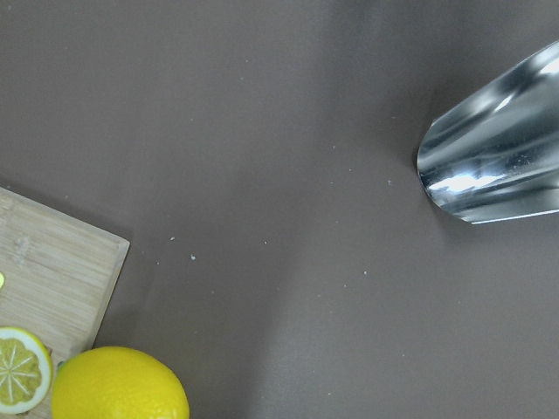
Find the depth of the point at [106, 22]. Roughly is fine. Around 28 centimetres
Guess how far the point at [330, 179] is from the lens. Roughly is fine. Around 28 centimetres
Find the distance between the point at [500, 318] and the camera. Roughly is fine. Around 27 centimetres
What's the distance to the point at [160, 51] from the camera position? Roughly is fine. Around 28 centimetres
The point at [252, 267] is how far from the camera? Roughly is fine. Around 28 centimetres
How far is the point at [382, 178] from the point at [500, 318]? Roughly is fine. Around 12 centimetres
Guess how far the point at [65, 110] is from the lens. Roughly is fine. Around 29 centimetres
